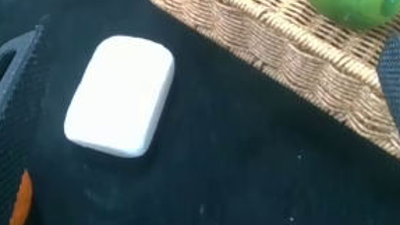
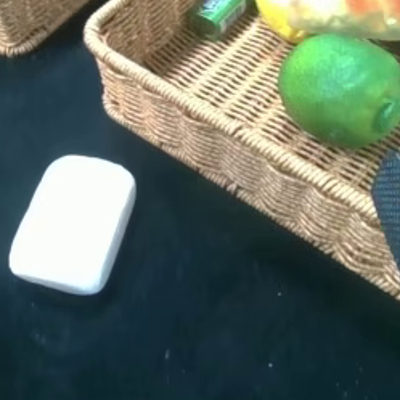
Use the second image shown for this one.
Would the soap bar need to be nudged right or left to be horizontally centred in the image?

right

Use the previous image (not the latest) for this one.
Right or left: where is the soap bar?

left

